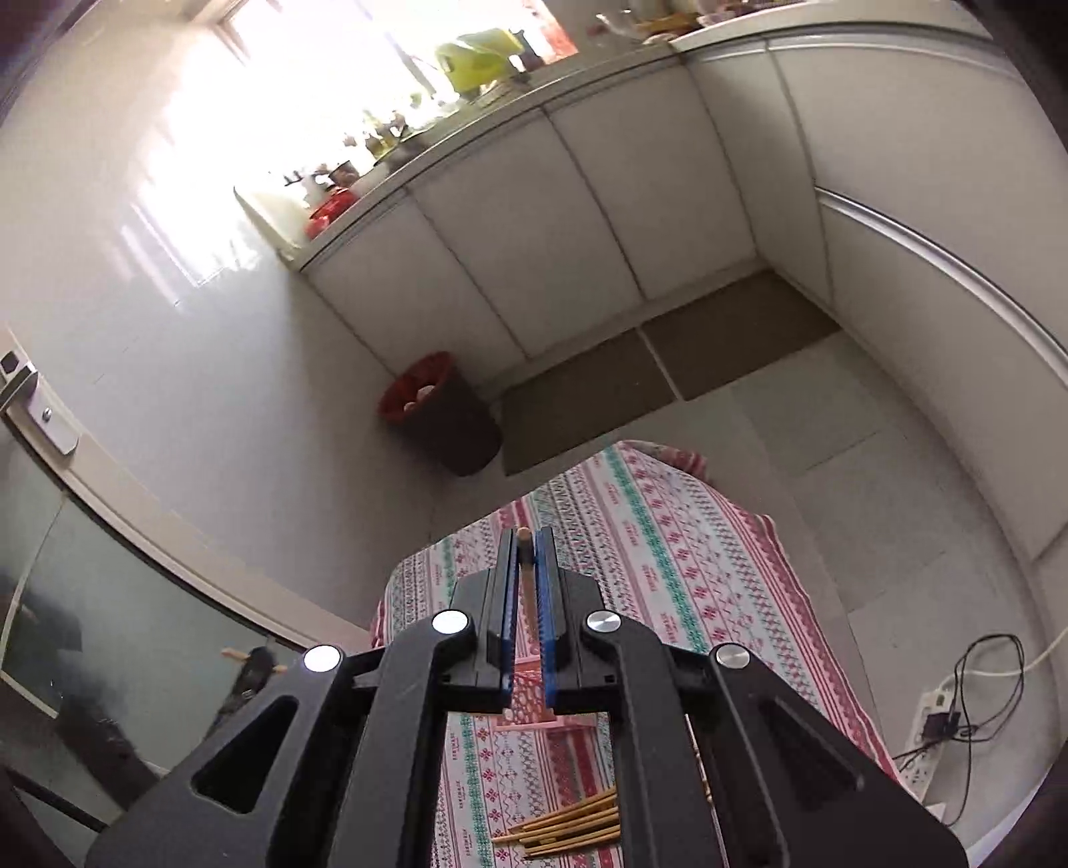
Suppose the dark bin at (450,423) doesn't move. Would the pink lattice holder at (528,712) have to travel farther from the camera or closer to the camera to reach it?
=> farther
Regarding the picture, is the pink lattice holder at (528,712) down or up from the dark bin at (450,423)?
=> down
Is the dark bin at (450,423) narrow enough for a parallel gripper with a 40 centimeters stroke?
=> yes
